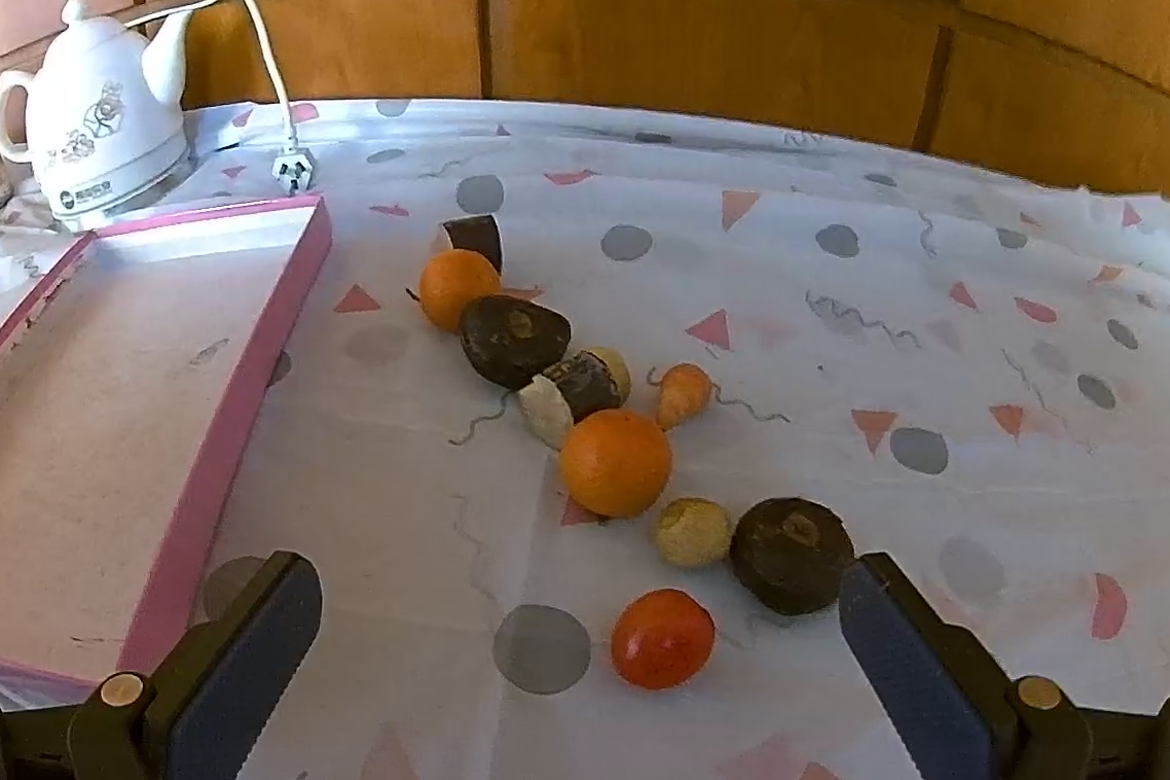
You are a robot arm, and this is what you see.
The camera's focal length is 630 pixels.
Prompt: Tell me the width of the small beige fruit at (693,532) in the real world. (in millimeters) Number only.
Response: 26

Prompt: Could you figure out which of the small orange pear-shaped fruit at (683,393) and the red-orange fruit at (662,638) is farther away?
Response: small orange pear-shaped fruit

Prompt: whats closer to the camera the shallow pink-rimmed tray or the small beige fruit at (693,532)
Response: small beige fruit

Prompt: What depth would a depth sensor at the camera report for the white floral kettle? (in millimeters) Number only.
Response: 373

